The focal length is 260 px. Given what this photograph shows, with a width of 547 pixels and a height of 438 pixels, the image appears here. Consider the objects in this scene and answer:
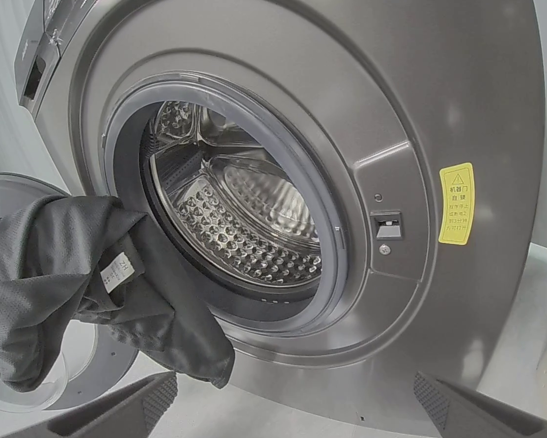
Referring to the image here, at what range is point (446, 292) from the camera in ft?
0.548

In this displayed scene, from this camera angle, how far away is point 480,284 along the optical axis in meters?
0.149

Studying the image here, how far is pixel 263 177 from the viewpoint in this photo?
0.573 metres

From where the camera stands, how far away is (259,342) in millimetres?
369

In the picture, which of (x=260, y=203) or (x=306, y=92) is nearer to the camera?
(x=306, y=92)

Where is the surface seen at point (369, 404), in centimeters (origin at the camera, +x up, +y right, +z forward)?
(-28.8, 14.7, 31.9)

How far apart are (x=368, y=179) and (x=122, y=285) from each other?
22.3cm

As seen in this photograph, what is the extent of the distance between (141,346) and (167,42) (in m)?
0.302

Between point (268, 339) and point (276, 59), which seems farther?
point (268, 339)

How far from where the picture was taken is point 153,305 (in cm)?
24.1

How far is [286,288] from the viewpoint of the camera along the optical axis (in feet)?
1.241

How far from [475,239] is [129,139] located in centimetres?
34.9

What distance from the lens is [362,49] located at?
0.394ft

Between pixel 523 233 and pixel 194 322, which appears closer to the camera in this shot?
pixel 523 233

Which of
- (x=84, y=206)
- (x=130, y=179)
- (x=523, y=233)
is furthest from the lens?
(x=130, y=179)

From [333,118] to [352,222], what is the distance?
3.01 inches

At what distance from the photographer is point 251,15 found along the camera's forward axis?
13.7 centimetres

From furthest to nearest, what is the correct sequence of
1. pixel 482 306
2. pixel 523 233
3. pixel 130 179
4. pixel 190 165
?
1. pixel 190 165
2. pixel 130 179
3. pixel 482 306
4. pixel 523 233

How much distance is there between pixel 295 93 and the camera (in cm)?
15.7

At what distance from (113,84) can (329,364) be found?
0.412 metres

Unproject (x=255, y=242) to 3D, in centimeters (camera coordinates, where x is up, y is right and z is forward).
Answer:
(-4.9, -3.9, 53.5)

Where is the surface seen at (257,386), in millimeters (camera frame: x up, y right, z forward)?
(-359, -40, 481)

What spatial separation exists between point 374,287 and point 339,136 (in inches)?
5.11
